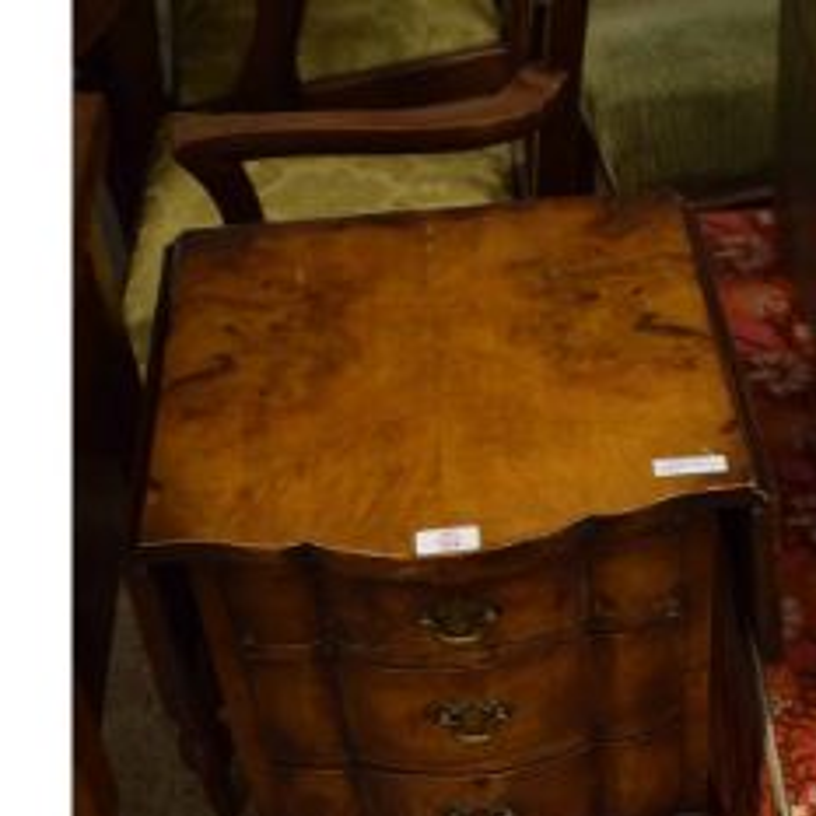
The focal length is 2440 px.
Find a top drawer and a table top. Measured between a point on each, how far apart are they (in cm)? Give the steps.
Top drawer: pixel (467, 593), depth ≈ 181.5 cm
Table top: pixel (436, 376), depth ≈ 189.8 cm
Gap across the image ≈ 17.3 cm
Depth gap = 189.8 - 181.5 = 8.3 cm
Total distance = √(gap across the image² + depth gap²) = √(17.3² + 8.3²) = 19.2 cm
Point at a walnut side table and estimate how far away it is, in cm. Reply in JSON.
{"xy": [457, 544], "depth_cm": 176.1}
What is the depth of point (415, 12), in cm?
268.4
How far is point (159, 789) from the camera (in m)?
2.692
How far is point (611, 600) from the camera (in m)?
1.860
